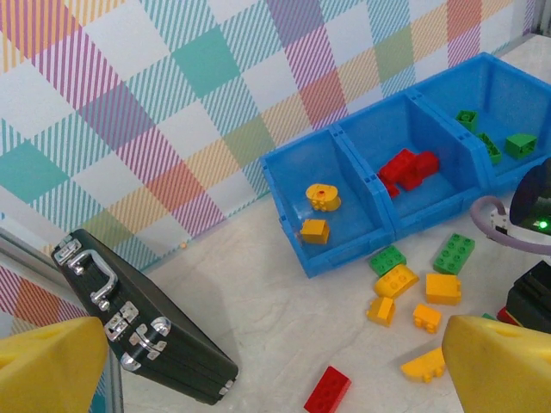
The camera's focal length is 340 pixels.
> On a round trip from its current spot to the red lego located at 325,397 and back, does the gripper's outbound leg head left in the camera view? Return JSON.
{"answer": "no"}
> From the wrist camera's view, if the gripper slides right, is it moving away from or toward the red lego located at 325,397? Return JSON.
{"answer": "toward"}
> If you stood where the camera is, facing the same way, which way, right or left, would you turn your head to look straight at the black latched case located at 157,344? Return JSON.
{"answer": "left"}
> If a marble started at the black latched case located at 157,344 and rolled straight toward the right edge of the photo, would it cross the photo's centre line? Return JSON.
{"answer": "yes"}
